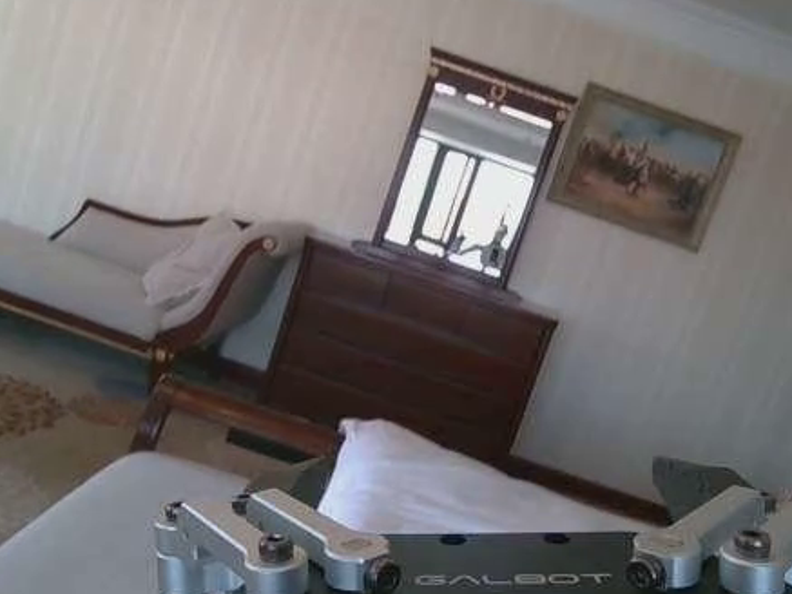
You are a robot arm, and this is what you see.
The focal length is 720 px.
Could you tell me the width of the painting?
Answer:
0.80 meters.
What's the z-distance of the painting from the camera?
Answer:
3.53 meters.
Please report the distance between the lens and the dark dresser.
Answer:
3.18 meters.
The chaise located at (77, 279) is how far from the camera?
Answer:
2.97 meters.
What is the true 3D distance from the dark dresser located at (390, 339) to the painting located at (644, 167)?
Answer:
1.52 meters.
